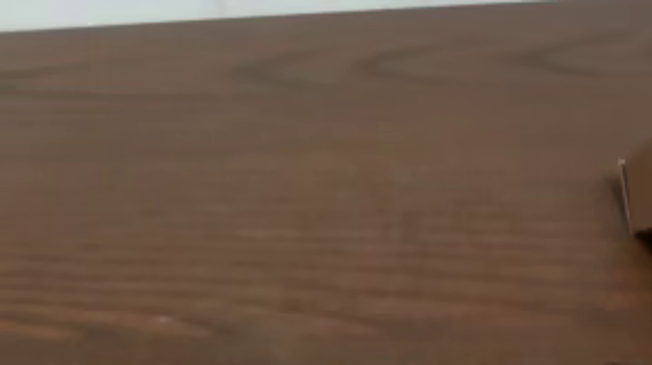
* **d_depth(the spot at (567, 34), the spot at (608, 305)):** 220 millimetres.
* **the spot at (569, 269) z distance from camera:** 360 millimetres.
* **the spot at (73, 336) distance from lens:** 329 millimetres.
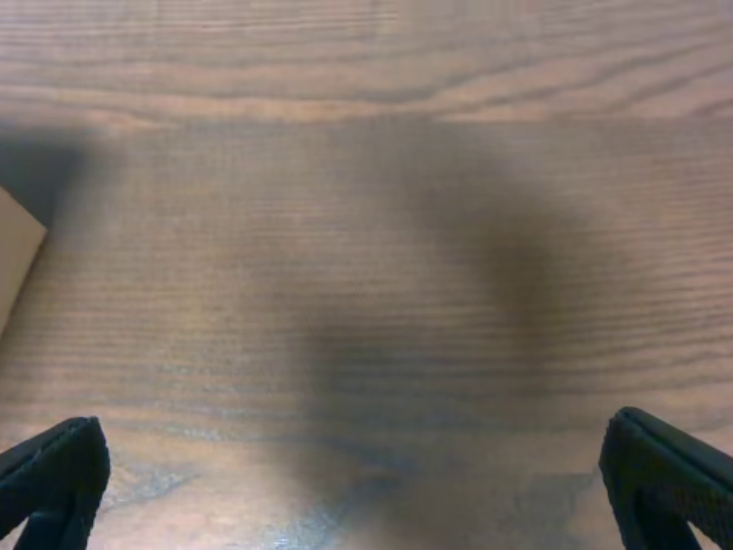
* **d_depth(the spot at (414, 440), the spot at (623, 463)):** 110 millimetres.
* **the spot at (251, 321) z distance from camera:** 221 millimetres.
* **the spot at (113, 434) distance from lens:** 199 millimetres.
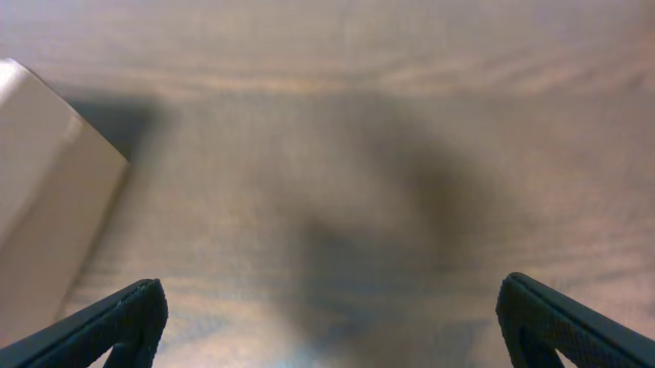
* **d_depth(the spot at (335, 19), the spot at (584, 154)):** 74 millimetres.
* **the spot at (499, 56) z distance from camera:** 299 millimetres.
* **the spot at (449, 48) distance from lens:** 305 millimetres.
